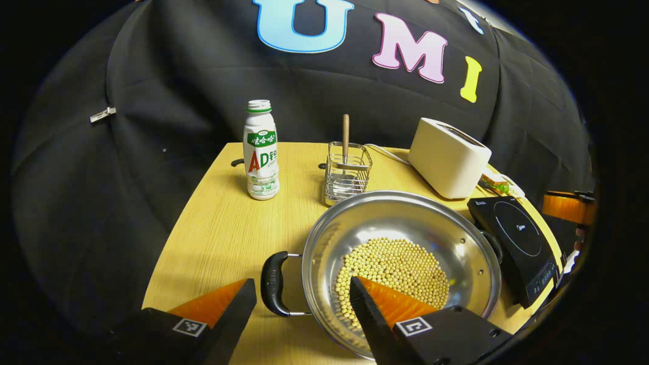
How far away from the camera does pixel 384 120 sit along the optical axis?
2.445ft

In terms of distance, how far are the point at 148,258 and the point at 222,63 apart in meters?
0.776

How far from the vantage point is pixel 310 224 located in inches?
12.63

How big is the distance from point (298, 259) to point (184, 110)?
0.598m

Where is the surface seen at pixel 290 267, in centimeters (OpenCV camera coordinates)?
(-4.4, 12.8, 24.0)

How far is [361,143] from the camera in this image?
2.600 feet

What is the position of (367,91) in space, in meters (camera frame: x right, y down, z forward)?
(0.162, -0.378, 0.650)

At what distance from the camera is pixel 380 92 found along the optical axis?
662 mm

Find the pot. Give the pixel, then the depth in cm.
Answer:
[400, 262], 25.7 cm

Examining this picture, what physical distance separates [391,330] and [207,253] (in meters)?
0.260

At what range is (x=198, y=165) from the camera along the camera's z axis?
1.978 ft

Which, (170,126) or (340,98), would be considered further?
(340,98)

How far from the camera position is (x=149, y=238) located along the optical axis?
0.452m

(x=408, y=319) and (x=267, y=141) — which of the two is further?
(x=267, y=141)

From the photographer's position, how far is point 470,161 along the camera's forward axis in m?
0.356

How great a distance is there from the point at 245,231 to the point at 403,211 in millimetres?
254

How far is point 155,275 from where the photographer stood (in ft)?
0.543

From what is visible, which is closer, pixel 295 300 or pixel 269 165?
pixel 295 300
